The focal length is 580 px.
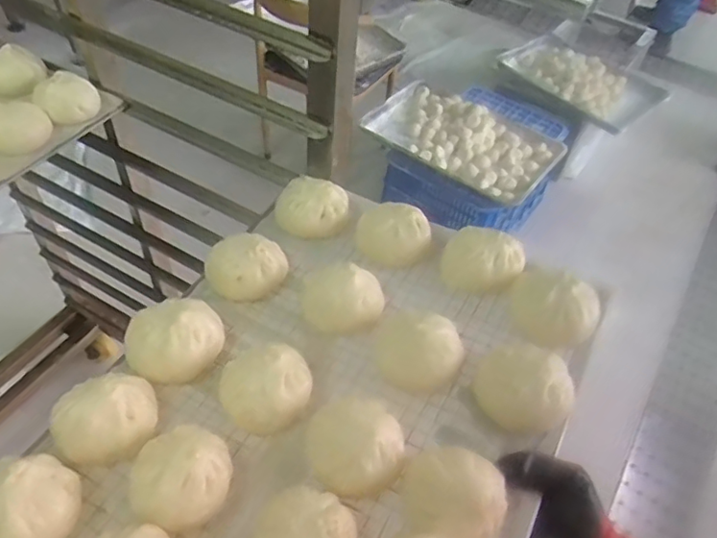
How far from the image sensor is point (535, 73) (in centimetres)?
202.9

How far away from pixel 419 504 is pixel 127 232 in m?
0.835

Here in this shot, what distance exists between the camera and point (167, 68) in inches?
28.15

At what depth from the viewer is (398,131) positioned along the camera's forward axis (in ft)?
6.122

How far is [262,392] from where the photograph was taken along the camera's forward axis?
0.477 metres

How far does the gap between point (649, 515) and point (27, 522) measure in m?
1.489

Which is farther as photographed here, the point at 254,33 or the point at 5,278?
the point at 5,278

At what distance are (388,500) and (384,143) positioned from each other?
56.34 inches

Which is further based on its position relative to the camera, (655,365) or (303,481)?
(655,365)

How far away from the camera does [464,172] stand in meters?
1.710

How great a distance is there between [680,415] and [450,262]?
4.272 feet

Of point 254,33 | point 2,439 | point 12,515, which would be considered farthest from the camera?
point 2,439

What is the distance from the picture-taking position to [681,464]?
149.2cm

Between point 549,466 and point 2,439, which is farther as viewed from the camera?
point 2,439

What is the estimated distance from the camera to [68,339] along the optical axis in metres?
1.514

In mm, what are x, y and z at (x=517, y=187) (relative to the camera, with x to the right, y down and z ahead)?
(448, -228, 1625)

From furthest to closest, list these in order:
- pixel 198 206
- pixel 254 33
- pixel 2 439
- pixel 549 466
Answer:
pixel 2 439 → pixel 198 206 → pixel 254 33 → pixel 549 466

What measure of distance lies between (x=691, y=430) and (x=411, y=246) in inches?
52.15

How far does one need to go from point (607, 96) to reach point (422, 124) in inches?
24.29

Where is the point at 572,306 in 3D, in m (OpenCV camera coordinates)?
(0.198, 0.035, 0.535)

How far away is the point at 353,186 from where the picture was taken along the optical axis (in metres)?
1.849

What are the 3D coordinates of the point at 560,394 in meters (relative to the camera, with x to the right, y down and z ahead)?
(0.164, 0.102, 0.471)

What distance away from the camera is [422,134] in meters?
1.817
